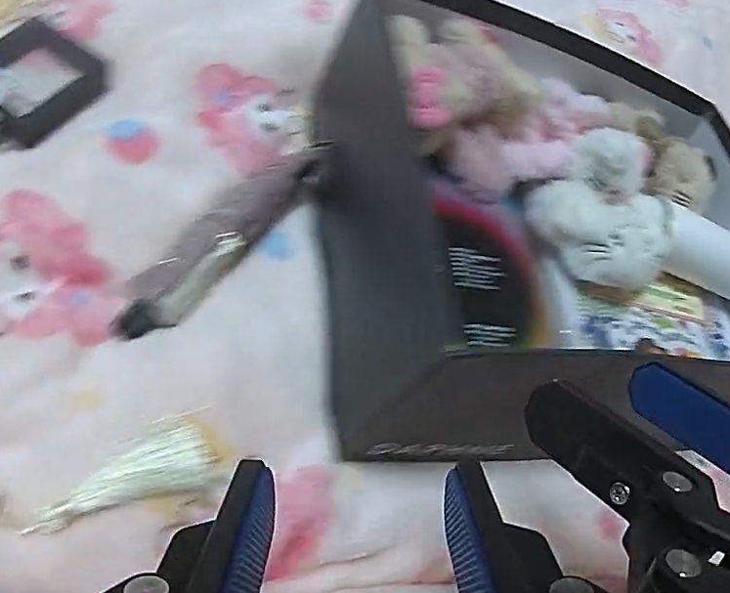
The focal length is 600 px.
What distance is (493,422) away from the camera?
24.3 centimetres

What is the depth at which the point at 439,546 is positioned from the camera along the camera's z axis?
0.26 meters

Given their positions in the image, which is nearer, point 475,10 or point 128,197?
point 128,197

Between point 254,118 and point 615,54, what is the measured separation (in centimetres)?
24.6

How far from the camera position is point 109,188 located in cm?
28.1

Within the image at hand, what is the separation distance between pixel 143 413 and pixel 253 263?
9.4cm

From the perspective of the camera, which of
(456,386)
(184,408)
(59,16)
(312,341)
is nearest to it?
(456,386)

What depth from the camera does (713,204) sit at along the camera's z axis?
0.40 m

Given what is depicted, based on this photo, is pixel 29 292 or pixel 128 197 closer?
pixel 29 292

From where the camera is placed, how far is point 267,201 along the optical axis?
29.4 cm

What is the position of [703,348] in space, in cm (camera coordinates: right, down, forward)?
(22.1, 3.1, 34.7)

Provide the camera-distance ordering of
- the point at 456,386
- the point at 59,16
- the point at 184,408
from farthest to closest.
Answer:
the point at 59,16 > the point at 184,408 > the point at 456,386

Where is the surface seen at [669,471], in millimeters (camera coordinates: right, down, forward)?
(66, 37, 114)

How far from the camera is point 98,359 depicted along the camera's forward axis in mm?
241

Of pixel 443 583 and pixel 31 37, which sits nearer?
pixel 443 583

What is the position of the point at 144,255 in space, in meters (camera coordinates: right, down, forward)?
(-0.106, -0.021, 0.277)

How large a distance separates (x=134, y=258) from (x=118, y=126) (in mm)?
83

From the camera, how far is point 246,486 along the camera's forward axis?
107 mm

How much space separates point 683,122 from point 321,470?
1.252ft

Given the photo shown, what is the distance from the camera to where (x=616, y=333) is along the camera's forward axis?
0.32 m

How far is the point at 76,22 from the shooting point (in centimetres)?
31.7

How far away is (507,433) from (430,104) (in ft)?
0.53

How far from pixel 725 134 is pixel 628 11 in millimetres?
228
